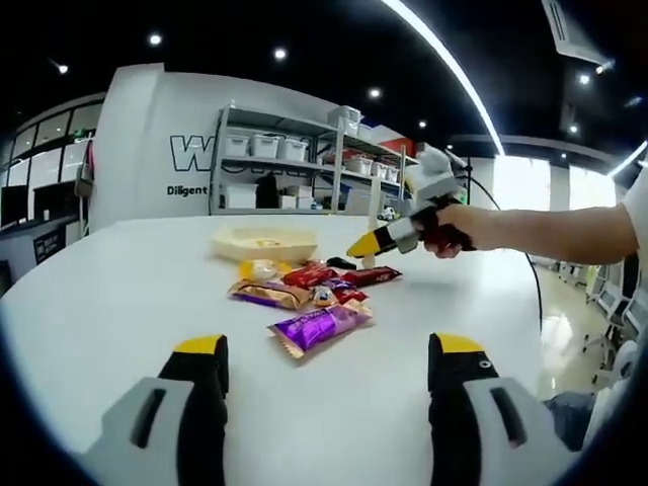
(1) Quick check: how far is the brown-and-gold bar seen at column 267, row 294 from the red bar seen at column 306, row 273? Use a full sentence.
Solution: A straight line from the brown-and-gold bar seen at column 267, row 294 to the red bar seen at column 306, row 273 would be 0.065 m long.
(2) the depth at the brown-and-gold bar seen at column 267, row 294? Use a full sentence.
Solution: The distance from the camera to the brown-and-gold bar seen at column 267, row 294 is 0.207 m.
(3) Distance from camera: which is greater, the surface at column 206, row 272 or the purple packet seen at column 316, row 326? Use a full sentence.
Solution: In this photo, of the surface at column 206, row 272 and the purple packet seen at column 316, row 326, the more distant one is the surface at column 206, row 272.
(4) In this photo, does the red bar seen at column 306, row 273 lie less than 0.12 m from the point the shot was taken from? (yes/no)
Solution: No.
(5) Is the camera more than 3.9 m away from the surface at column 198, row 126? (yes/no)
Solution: No.
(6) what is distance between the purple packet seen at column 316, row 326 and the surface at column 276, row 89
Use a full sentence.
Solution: The distance of the purple packet seen at column 316, row 326 from the surface at column 276, row 89 is about 3.366 m.
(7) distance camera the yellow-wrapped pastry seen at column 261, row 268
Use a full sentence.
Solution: The photo places the yellow-wrapped pastry seen at column 261, row 268 at a depth of 0.261 m.
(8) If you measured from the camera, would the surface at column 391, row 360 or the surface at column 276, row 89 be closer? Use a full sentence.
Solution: Between the surface at column 391, row 360 and the surface at column 276, row 89, the one more in the foreground is the surface at column 391, row 360.
